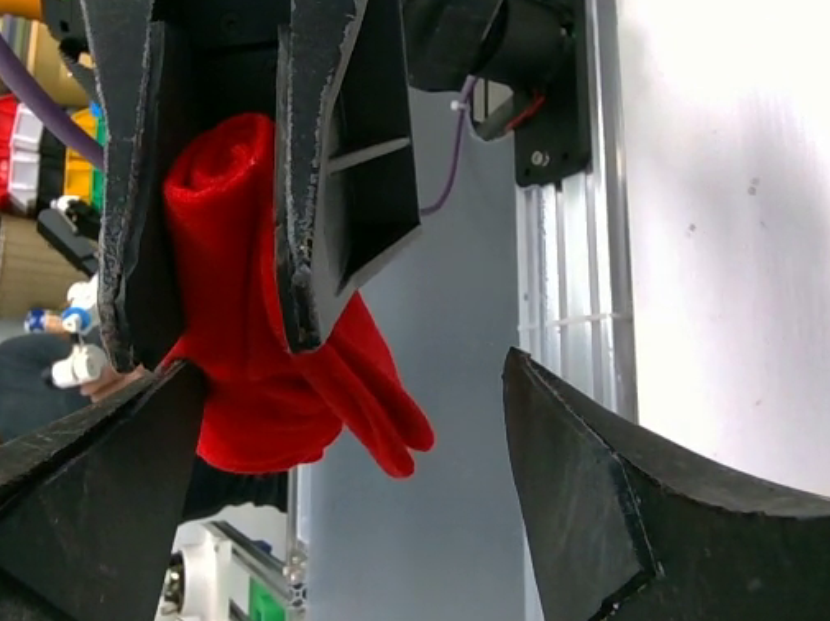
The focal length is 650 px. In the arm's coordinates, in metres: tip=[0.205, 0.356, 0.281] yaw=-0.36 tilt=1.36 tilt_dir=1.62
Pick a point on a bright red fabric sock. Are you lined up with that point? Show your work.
Bright red fabric sock: pixel (280, 403)
Where the gripper would land if it went straight down: right of the image
Offset right in the image ≈ 0.009 m (measured in the arm's xy plane; from this camera angle, the point appears left of the landing spot)
Offset up in the image ≈ -0.010 m
Image right, in the arm's axes = (cos(yaw), sin(yaw)) = (cos(-0.36), sin(-0.36)) = (0.936, -0.352)
Image up, in the arm's axes = (-sin(yaw), cos(yaw)) = (0.352, 0.936)
Move = offset right · image right + offset up · image up = 0.009 · (0.936, -0.352) + (-0.010) · (0.352, 0.936) = (0.005, -0.013) m
New position = tip + move = (0.205, 0.356) + (0.005, -0.013) = (0.210, 0.343) m
Distance to move = √(0.005² + (-0.013)²) = 0.014 m
Lined up (within 0.02 m)? 0.014 < 0.02, so yes
